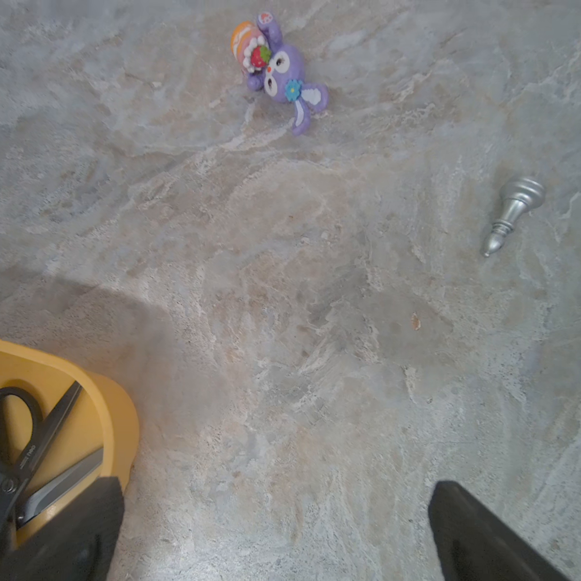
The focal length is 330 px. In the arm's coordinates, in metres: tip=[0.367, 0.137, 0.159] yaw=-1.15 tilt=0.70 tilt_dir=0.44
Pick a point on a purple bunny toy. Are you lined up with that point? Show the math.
Purple bunny toy: at (276, 75)
Spot straight below the gripper: (280, 430)
Offset right in the image: about -0.004 m
Offset up in the image: about 0.254 m
Image right, in the arm's axes = (cos(yaw), sin(yaw)) = (cos(-1.15), sin(-1.15)) = (0.408, -0.913)
Image up, in the arm's axes = (-sin(yaw), cos(yaw)) = (0.913, 0.408)
Move = offset right * image right + offset up * image up = -0.004 * (0.408, -0.913) + 0.254 * (0.913, 0.408) = (0.230, 0.107) m
Target = tip + move = (0.367, 0.137) + (0.230, 0.107) = (0.597, 0.244) m
Length of the move = sqrt(0.230^2 + 0.107^2) = 0.254 m
Lined up (within 0.02 m)? 0.254 >= 0.02, so no
